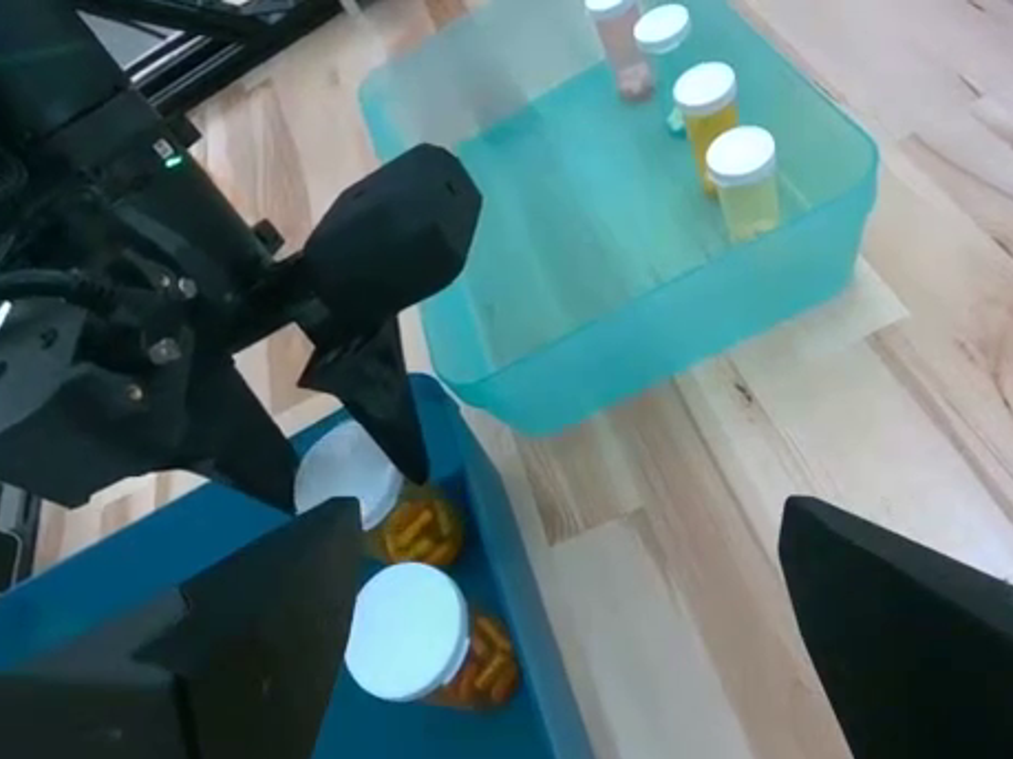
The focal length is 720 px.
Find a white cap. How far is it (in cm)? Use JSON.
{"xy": [411, 627], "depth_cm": 24.2}
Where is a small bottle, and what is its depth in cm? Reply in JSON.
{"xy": [744, 146], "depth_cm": 28.8}
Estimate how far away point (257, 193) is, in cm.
55.7
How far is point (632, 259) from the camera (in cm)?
36.9
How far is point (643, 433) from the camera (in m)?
0.318
